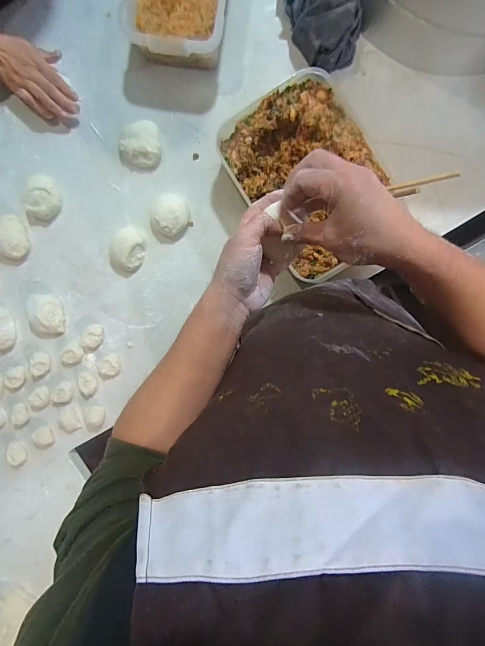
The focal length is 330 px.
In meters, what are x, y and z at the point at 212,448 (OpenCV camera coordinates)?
(-0.019, 0.080, 0.208)

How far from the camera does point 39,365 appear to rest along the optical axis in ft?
2.251

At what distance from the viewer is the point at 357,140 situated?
552mm

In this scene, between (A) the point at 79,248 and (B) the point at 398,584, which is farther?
(A) the point at 79,248

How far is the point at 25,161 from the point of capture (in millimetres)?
660

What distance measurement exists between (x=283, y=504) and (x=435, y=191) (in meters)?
0.634

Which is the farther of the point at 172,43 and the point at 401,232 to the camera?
the point at 172,43

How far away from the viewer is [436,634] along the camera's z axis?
11.7 cm

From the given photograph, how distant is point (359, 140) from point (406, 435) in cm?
52.9

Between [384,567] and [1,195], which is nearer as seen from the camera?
[384,567]

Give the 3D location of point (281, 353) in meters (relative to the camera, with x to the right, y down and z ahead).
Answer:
(0.035, 0.028, 0.294)

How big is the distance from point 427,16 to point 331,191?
0.440 metres

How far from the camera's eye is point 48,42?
2.028 ft

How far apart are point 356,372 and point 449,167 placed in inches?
21.12

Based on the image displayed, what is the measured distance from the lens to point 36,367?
2.247ft

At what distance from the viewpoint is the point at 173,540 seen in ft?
0.505

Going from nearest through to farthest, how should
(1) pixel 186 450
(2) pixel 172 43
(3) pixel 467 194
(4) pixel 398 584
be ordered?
(4) pixel 398 584 < (1) pixel 186 450 < (2) pixel 172 43 < (3) pixel 467 194

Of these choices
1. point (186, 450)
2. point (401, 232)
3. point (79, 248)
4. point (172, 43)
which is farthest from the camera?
point (79, 248)

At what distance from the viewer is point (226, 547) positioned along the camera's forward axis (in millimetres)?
147

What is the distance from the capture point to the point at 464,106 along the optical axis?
58.7cm

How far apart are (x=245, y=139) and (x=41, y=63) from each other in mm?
394

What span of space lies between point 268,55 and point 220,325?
552 millimetres

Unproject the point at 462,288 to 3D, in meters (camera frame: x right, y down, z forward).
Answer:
(0.195, -0.031, 0.291)
